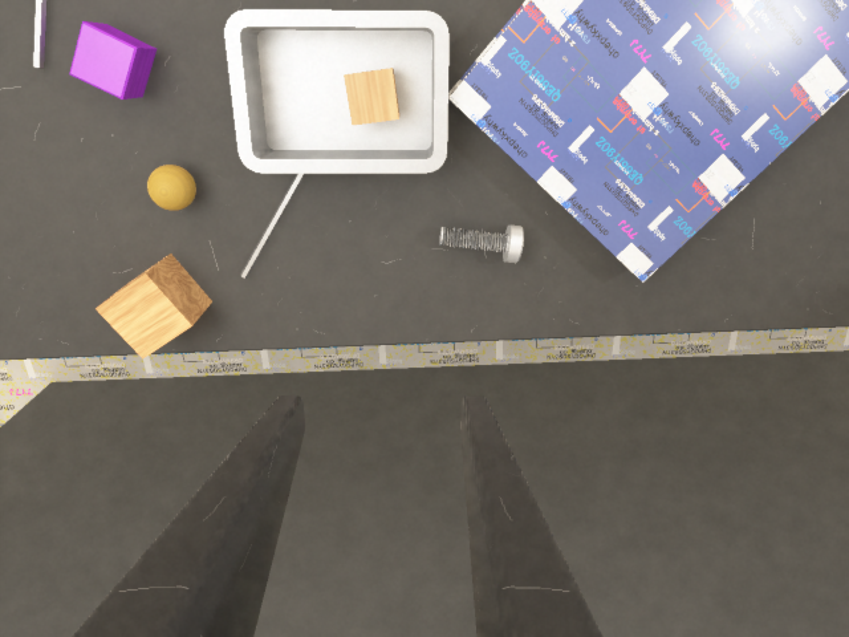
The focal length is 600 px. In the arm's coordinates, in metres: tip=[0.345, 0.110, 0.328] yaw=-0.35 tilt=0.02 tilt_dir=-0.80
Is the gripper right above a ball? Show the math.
Ball: at (171, 187)
Spot straight below the gripper: (399, 204)
Gap right in the picture ≈ -0.127 m
Gap up in the picture ≈ 0.014 m
Picture right, in the arm's axes = (cos(yaw), sin(yaw)) = (cos(-0.35), sin(-0.35)) = (0.939, -0.343)
Picture up, in the arm's axes = (-sin(yaw), cos(yaw)) = (0.343, 0.939)
Move = gap right × picture right + gap up × picture up = -0.127 × (0.939, -0.343) + 0.014 × (0.343, 0.939) = (-0.114, 0.057) m
Goal = tip + move = (0.345, 0.110) + (-0.114, 0.057) = (0.231, 0.167) m
Length of the move = √((-0.114)² + 0.057²) = 0.127 m
Lined up (within 0.02 m)? 0.127 ≥ 0.02, so no
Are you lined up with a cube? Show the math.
Cube: at (372, 96)
Spot straight below the gripper: (399, 204)
Gap right in the picture ≈ -0.013 m
Gap up in the picture ≈ 0.063 m
Picture right, in the arm's axes = (cos(yaw), sin(yaw)) = (cos(-0.35), sin(-0.35)) = (0.939, -0.343)
Picture up, in the arm's axes = (-sin(yaw), cos(yaw)) = (0.343, 0.939)
Move = gap right × picture right + gap up × picture up = -0.013 × (0.939, -0.343) + 0.063 × (0.343, 0.939) = (0.009, 0.064) m
Goal = tip + move = (0.345, 0.110) + (0.009, 0.064) = (0.354, 0.174) m
Length of the move = √(0.009² + 0.064²) = 0.065 m
Lined up (within 0.02 m)? 0.065 ≥ 0.02, so no
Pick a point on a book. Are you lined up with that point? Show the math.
Book: at (654, 105)
Spot straight below the gripper: (399, 204)
Gap right in the picture ≈ 0.138 m
Gap up in the picture ≈ 0.059 m
Picture right, in the arm's axes = (cos(yaw), sin(yaw)) = (cos(-0.35), sin(-0.35)) = (0.939, -0.343)
Picture up, in the arm's axes = (-sin(yaw), cos(yaw)) = (0.343, 0.939)
Move = gap right × picture right + gap up × picture up = 0.138 × (0.939, -0.343) + 0.059 × (0.343, 0.939) = (0.150, 0.008) m
Goal = tip + move = (0.345, 0.110) + (0.150, 0.008) = (0.495, 0.118) m
Length of the move = √(0.150² + 0.008²) = 0.150 m
Lined up (within 0.02 m)? 0.150 ≥ 0.02, so no
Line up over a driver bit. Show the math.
Driver bit: at (272, 224)
Spot straight below the gripper: (399, 204)
Gap right in the picture ≈ -0.078 m
Gap up in the picture ≈ -0.011 m
Picture right, in the arm's axes = (cos(yaw), sin(yaw)) = (cos(-0.35), sin(-0.35)) = (0.939, -0.343)
Picture up, in the arm's axes = (-sin(yaw), cos(yaw)) = (0.343, 0.939)
Move = gap right × picture right + gap up × picture up = -0.078 × (0.939, -0.343) + (-0.011) × (0.343, 0.939) = (-0.077, 0.016) m
Goal = tip + move = (0.345, 0.110) + (-0.077, 0.016) = (0.268, 0.126) m
Length of the move = √((-0.077)² + 0.016²) = 0.079 m
Lined up to begin with (within 0.02 m)? 0.079 ≥ 0.02, so no
